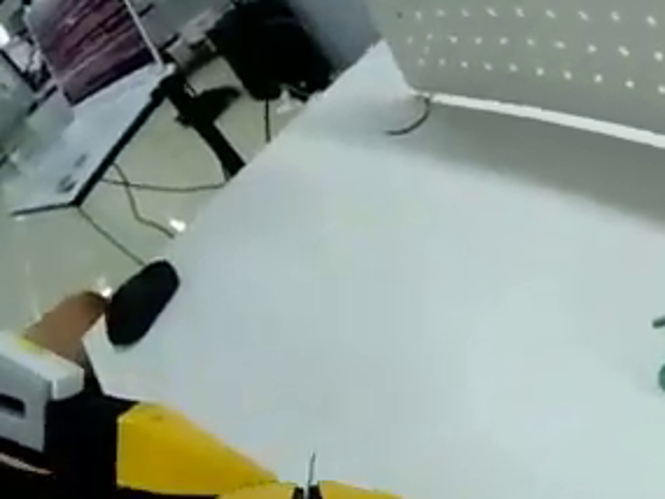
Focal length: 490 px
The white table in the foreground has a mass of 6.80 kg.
Prompt: Give the depth of the smooth white tabletop @ (x=533, y=378) relative to the camera. [mm] A rough figure will do.
Response: Approx. 250mm.

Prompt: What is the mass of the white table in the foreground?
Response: 6.80 kg

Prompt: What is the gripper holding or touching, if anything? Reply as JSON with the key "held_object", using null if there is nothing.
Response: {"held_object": null}

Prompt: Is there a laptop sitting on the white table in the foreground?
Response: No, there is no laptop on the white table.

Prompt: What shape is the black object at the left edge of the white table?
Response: It is a rounded, elongated oval.

